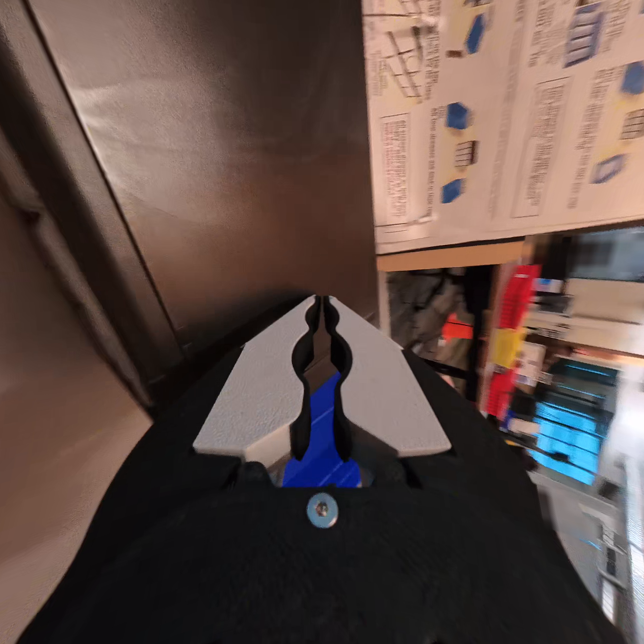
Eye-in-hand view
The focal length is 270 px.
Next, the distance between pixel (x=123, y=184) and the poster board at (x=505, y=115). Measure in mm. 369 mm.
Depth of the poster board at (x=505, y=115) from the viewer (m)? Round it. 0.28 m.
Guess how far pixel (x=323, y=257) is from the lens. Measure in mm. 156 mm.
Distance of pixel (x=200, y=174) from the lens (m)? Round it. 0.10 m.
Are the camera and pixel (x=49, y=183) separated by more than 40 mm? Yes.
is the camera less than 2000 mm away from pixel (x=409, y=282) No.
